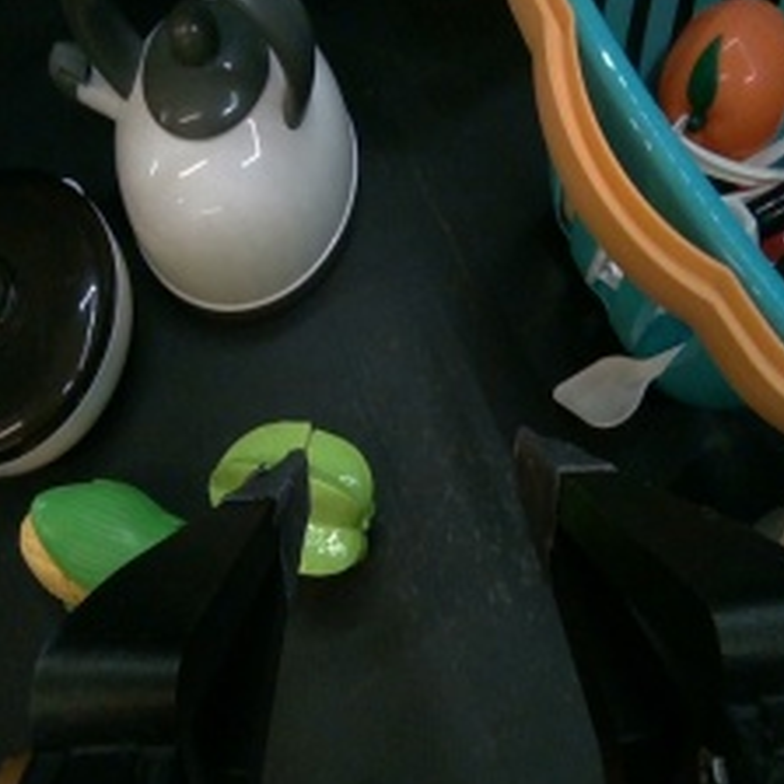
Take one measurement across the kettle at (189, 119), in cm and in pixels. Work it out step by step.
True size: about 10.4 cm
Endpoints: (117, 156), (320, 53)
Size in the image = sqrt((320 - 117)^2 + (156 - 53)^2) = 228 px
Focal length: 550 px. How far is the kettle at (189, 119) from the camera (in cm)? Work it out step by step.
Depth = focal length * true size / size in the image = 550 * 10.4 / 228 = 25.1 cm
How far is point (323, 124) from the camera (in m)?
0.257
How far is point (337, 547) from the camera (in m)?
0.228
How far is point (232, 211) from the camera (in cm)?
24.6
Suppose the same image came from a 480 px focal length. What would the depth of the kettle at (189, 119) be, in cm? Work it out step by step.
Depth = focal length * true size / size in the image = 480 * 10.4 / 228 = 21.9 cm
